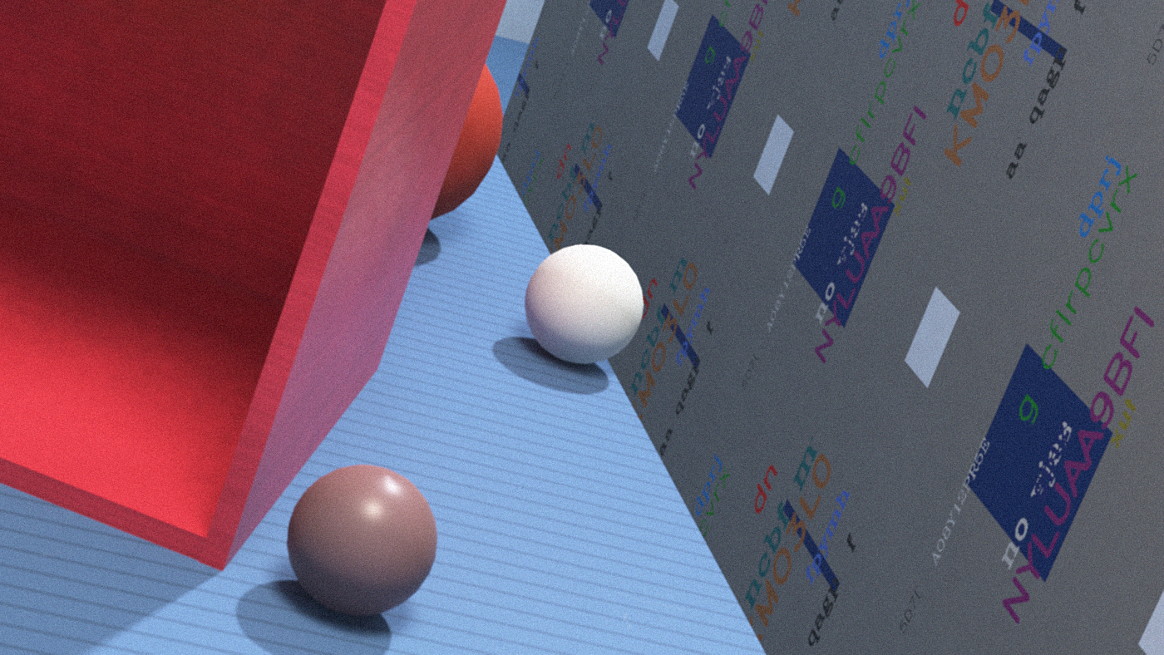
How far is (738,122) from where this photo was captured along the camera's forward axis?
162.6cm

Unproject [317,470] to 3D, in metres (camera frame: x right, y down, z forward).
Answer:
(-0.072, 0.039, 0.666)

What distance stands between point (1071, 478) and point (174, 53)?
526 mm

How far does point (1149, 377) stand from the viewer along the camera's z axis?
3.495 ft

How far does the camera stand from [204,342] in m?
0.707

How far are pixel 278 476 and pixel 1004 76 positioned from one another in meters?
0.733

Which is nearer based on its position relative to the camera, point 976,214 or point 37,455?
point 37,455

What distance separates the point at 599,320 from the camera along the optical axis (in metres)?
0.804

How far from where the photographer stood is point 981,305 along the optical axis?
4.040 ft

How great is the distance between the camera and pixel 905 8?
1.415m

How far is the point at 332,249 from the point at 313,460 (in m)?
0.121

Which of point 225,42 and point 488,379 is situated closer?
point 225,42

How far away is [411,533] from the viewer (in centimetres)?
57.7

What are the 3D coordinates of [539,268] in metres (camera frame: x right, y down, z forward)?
(-0.014, -0.020, 0.817)

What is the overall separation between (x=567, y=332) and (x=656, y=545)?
0.124 m

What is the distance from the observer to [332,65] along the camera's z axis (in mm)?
731

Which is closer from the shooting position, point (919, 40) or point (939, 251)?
point (939, 251)
